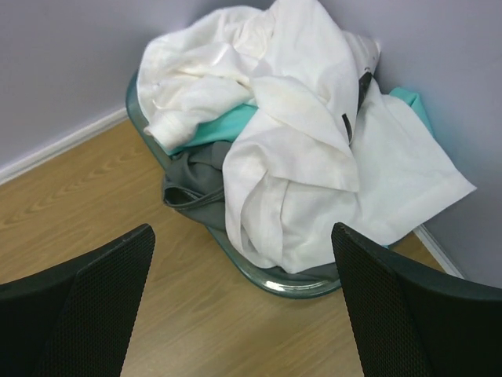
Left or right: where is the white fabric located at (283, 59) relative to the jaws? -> right
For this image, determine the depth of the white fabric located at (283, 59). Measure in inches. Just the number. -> 14.3
